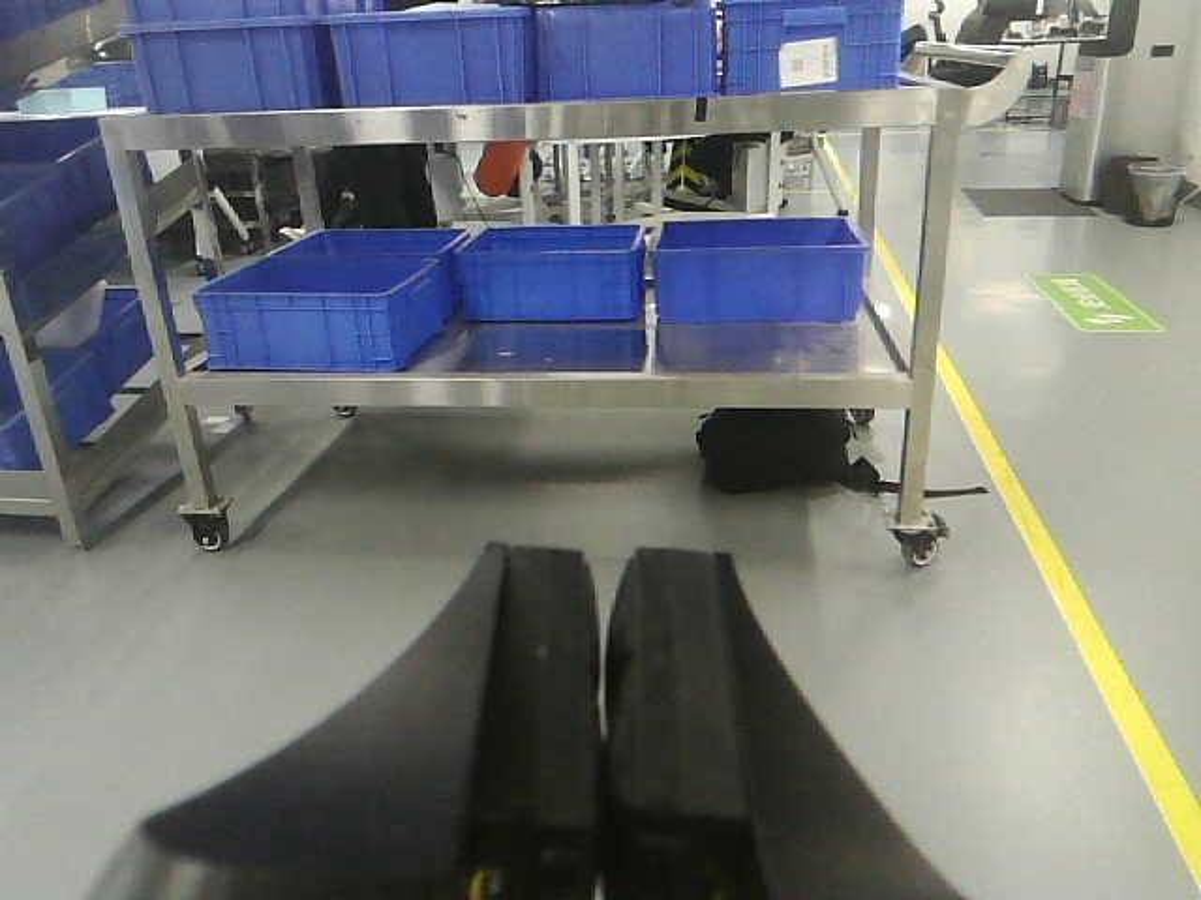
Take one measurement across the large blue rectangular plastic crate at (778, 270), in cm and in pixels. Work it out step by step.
Real span ~ 42.8 cm
Edges: (655, 270), (864, 270)
Span in the image = 864 - 655 = 209 px
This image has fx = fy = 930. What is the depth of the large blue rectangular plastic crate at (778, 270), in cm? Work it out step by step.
Distance = focal length * real span / span in the image = 930 * 42.8 / 209 = 190.4 cm
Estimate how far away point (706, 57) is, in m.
1.619
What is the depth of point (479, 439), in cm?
236.7
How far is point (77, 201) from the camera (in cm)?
200.0
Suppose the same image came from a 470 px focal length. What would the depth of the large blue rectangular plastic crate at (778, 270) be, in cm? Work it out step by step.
Distance = focal length * real span / span in the image = 470 * 42.8 / 209 = 96.2 cm
